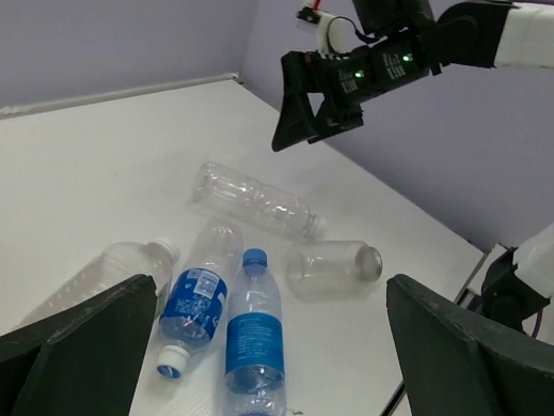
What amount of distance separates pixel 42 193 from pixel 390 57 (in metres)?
0.481

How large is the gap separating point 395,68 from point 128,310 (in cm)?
42.4

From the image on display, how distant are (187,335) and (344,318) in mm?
228

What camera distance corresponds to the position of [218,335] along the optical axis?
485mm

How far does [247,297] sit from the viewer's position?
477 millimetres

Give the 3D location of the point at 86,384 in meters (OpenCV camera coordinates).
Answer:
(-0.044, 0.041, 0.095)

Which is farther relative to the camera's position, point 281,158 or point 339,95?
point 281,158

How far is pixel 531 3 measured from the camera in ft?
1.315

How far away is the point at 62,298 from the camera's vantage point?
1.279 feet

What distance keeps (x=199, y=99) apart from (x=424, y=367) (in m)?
0.879

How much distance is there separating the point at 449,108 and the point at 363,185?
0.712 feet

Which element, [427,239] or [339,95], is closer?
[339,95]

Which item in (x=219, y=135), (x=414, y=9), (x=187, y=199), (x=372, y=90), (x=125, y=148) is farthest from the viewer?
(x=219, y=135)

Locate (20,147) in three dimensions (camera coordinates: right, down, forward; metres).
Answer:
(-0.383, -0.091, 0.634)

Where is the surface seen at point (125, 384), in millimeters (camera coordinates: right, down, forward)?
(-43, 50, 117)

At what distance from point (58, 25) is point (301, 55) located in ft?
1.439

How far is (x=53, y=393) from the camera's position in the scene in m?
0.082

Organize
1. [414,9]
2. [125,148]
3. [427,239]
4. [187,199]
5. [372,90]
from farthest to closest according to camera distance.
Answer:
[427,239], [125,148], [187,199], [372,90], [414,9]

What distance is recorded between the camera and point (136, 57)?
0.836m

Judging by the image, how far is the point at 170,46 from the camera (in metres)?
0.884

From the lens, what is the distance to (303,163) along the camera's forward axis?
84.3 centimetres

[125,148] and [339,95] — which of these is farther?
[125,148]

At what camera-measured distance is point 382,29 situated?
1.510 ft
